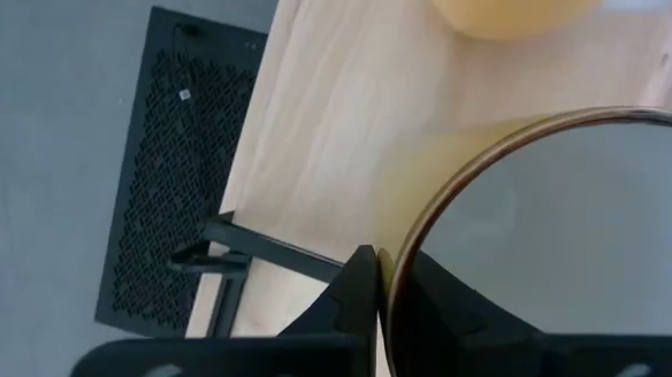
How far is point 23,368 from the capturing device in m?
1.463

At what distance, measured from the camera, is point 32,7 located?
1316 mm

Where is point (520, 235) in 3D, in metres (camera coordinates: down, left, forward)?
(0.015, -0.061, 0.120)

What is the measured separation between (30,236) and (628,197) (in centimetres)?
178.6

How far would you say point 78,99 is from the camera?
132.7 cm

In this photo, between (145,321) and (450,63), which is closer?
(450,63)

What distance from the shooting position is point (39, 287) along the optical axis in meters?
1.421

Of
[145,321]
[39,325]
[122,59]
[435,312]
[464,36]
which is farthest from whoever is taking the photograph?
[39,325]

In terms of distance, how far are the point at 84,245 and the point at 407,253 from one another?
5.270 feet

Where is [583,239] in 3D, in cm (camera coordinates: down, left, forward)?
(1.7, -8.1, 11.6)

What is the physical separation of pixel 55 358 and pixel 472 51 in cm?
184.1

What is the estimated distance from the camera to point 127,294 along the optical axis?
2.393ft

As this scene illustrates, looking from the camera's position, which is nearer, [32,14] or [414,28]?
[414,28]

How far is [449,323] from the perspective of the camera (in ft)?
0.198

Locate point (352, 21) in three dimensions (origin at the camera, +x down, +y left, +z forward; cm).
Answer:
(-9.2, -0.9, 20.7)

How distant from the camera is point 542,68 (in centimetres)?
19.6

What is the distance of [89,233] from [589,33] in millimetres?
1585

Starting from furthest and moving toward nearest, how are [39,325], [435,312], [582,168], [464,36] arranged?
[39,325]
[464,36]
[582,168]
[435,312]

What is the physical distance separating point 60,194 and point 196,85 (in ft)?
3.487

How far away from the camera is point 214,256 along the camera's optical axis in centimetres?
37.3

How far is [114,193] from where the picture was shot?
1343 mm

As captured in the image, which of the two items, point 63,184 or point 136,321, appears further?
point 63,184

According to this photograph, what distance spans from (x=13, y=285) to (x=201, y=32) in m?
1.417
